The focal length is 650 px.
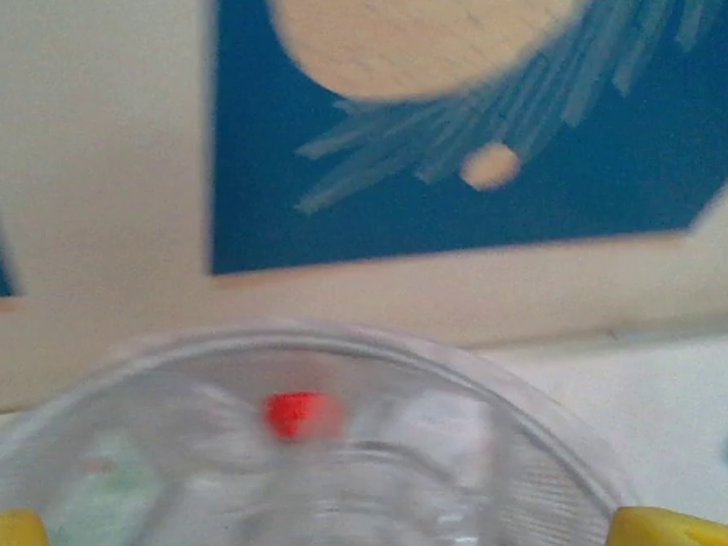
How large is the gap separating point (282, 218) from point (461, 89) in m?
0.136

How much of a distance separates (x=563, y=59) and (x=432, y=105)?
0.261 ft

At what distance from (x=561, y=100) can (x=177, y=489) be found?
0.320m

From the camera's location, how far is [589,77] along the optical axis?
0.403 meters

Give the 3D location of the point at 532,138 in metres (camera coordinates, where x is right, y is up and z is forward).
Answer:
(0.108, 0.087, 0.431)

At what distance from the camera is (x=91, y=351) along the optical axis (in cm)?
47.0

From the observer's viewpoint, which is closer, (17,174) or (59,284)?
(17,174)

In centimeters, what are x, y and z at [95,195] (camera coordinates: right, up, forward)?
(-15.4, 4.4, 36.2)

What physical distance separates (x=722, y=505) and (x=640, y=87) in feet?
1.185

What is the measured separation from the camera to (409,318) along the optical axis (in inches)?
22.03

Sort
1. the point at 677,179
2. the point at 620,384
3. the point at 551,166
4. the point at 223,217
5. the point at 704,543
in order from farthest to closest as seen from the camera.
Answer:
the point at 620,384, the point at 677,179, the point at 551,166, the point at 223,217, the point at 704,543

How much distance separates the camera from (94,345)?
0.464 metres

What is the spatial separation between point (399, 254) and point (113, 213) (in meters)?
0.209

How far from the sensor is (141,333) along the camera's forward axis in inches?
18.54

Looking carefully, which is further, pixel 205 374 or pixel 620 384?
pixel 620 384

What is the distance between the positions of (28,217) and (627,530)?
36.0 centimetres

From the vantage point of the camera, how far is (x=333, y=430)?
0.815 ft

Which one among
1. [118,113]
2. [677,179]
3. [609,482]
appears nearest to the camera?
[609,482]

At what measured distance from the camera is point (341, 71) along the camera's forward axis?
347 millimetres

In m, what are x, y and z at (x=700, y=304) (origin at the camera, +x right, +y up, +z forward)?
(0.345, -0.033, 0.687)

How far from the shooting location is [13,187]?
34.1 centimetres

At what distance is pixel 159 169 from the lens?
0.361m

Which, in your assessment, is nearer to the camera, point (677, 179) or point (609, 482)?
point (609, 482)
